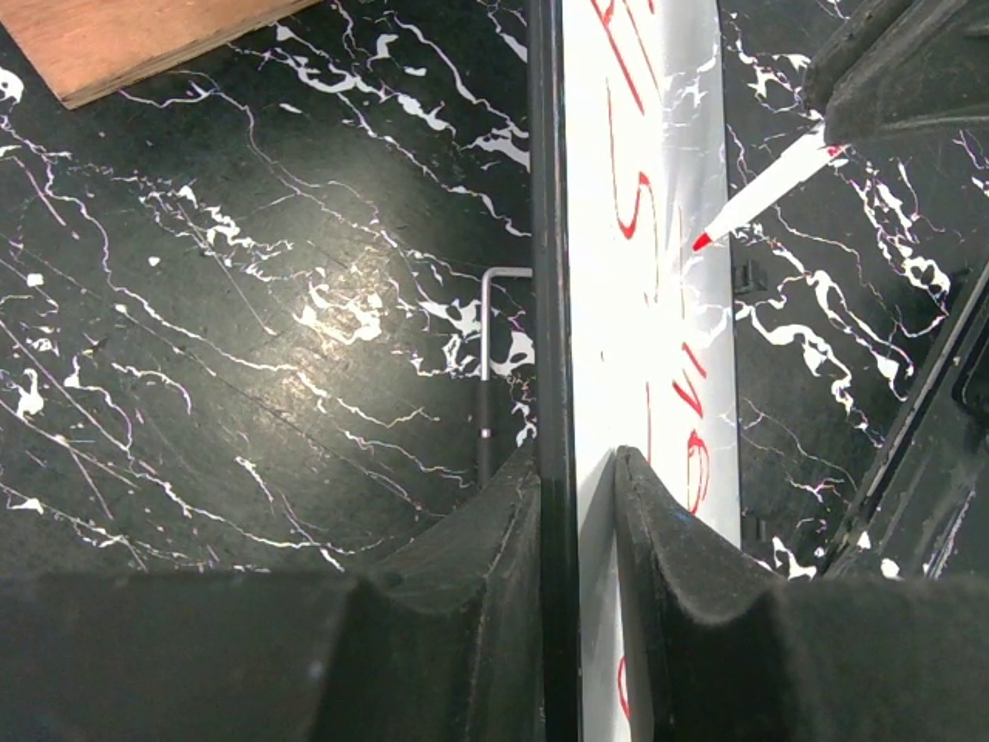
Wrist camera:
Query: Can you tell whether the marker located at (808, 153) is farther from the camera or closer to it than the board located at (95, 42)?
Result: Closer
Query: In the picture, would the board located at (95, 42) be moved right or left to get to the marker located at (808, 153)?
Result: Right
